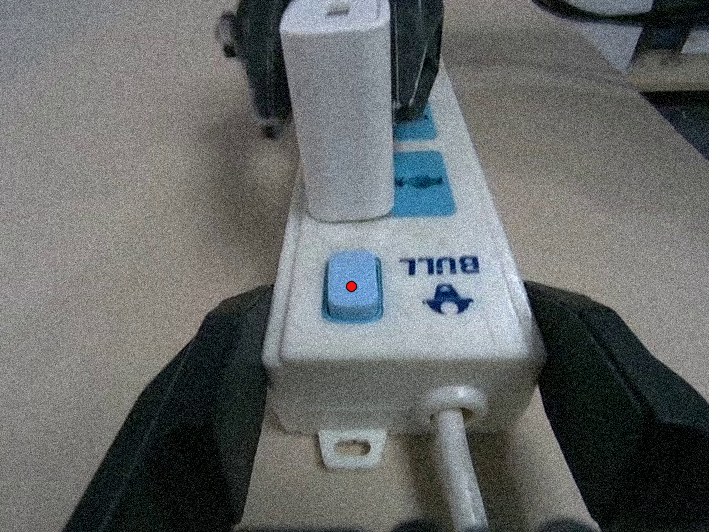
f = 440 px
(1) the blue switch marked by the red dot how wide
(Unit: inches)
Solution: 0.5 inches, roughly.
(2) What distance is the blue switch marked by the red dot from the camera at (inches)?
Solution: I'd estimate 3.6 inches.
